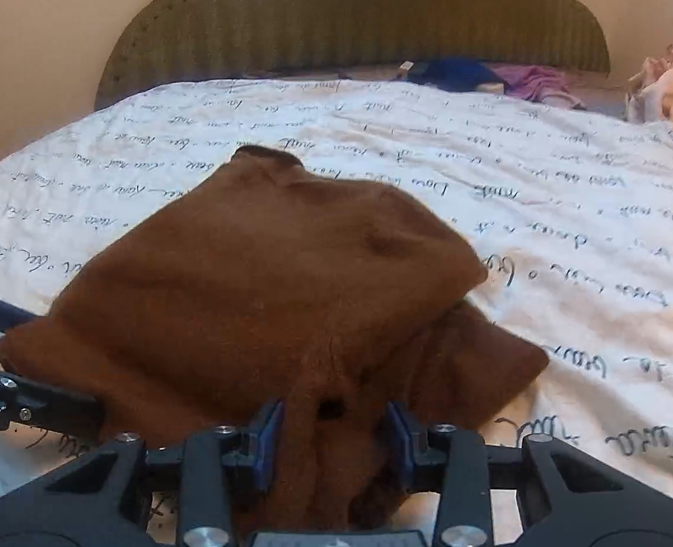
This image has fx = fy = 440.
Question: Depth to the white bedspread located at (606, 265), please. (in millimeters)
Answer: 259 millimeters or so.

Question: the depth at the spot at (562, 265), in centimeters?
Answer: 26.6 centimeters or so.

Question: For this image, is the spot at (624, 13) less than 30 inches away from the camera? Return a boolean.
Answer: false

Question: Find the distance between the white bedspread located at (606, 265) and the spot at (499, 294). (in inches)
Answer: Around 3.6 inches.

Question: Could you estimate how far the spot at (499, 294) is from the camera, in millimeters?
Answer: Maybe 246 millimeters.

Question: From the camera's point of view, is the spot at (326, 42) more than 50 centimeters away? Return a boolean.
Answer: true

